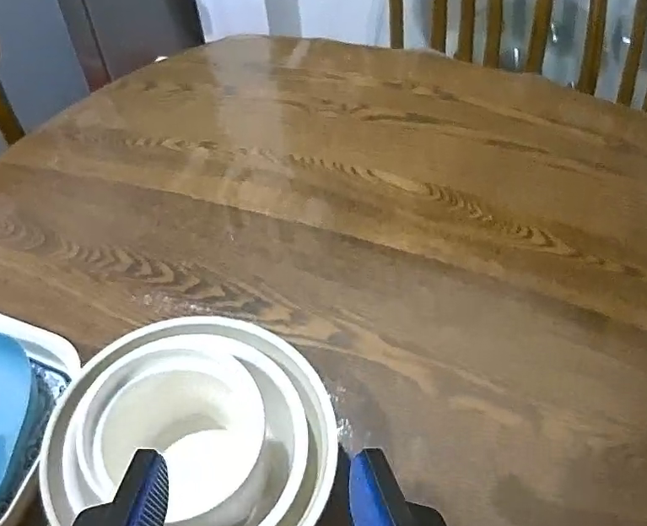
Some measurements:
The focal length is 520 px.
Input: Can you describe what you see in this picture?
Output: A wooden table holds a nested stack of white round dishes near your gripper, with part of a white tray and a blue item at the left edge and chair backs behind the table.
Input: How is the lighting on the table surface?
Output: The table is fairly well lit, with a soft patch of glare towards the far side.
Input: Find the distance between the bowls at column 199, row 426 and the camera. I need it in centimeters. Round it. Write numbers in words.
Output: Twenty-four centimetres
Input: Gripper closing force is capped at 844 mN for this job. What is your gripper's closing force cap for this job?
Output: 844 mN
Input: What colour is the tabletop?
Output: Brown
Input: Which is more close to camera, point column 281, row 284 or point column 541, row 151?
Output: Point column 281, row 284
